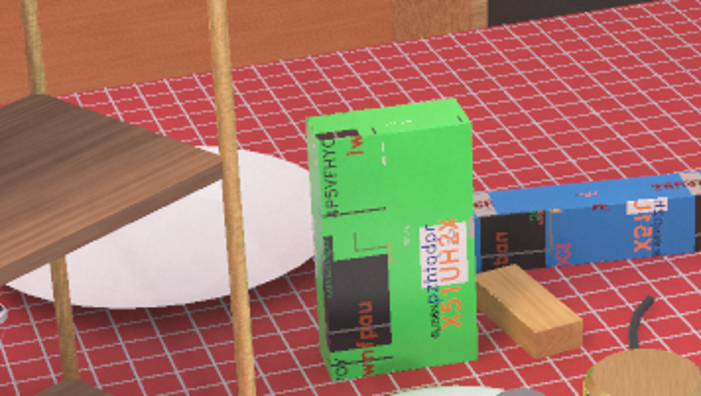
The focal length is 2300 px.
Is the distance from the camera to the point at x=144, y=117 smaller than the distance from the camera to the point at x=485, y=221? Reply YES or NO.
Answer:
NO.
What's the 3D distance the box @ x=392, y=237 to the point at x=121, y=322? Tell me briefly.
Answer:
Straight-line distance, the box @ x=392, y=237 to the point at x=121, y=322: 0.23 metres.
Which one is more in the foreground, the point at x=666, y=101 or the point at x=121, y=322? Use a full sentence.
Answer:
Of the point at x=666, y=101 and the point at x=121, y=322, the shallower in depth is the point at x=121, y=322.
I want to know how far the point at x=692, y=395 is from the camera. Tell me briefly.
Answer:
The depth of the point at x=692, y=395 is 1.21 metres.
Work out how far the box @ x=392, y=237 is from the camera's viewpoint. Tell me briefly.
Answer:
The box @ x=392, y=237 appears at a camera distance of 1.45 metres.
